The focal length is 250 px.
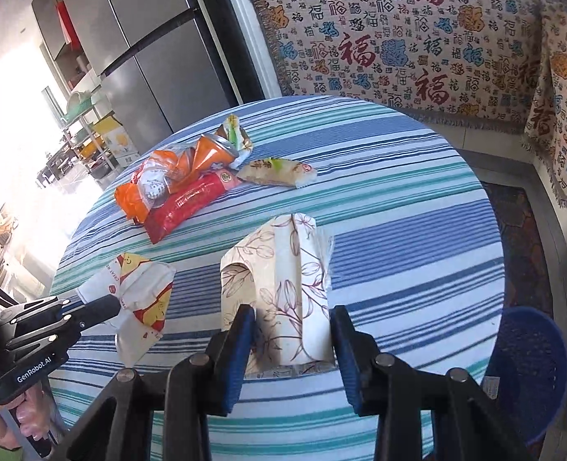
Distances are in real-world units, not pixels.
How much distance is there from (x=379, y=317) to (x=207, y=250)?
0.17m

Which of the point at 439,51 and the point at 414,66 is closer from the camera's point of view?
the point at 439,51

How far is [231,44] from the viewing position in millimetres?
707

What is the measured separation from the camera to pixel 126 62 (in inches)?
33.48

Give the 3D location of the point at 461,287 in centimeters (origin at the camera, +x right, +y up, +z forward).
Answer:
(13.9, -4.2, 16.0)

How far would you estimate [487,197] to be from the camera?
206 mm

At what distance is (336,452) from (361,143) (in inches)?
13.01

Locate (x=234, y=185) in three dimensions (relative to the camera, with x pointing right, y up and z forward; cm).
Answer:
(-5.9, 5.4, 30.1)

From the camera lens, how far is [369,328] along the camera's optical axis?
0.16 m

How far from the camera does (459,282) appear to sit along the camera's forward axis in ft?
0.54

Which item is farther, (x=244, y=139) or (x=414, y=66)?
(x=414, y=66)

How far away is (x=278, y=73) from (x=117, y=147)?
4.634 feet

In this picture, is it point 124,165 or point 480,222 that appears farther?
point 124,165

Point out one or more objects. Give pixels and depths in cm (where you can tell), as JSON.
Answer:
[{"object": "striped table", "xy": [398, 214], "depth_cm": 22.1}, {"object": "blue basket", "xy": [530, 370]}, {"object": "floral pack", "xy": [283, 284], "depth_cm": 10.1}]

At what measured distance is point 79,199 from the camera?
6.997 feet

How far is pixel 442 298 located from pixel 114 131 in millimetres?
1964

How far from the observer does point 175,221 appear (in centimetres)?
26.1

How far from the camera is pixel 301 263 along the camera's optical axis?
10.6 cm
